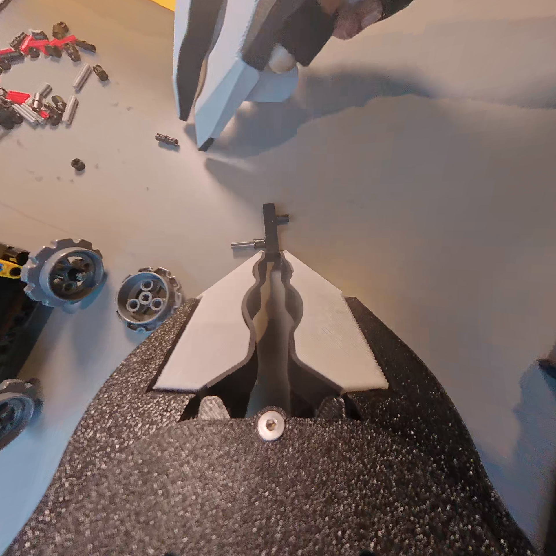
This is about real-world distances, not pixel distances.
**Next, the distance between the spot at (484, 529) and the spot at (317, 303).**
6.6cm

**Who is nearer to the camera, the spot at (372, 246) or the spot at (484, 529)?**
the spot at (484, 529)

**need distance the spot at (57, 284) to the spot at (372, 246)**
18.8cm

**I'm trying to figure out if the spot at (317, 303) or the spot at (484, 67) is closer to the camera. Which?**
the spot at (317, 303)

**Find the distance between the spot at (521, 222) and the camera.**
15.9cm

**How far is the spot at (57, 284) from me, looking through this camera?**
12.7cm

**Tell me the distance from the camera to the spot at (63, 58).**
19.3cm

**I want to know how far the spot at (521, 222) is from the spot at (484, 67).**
13.5cm

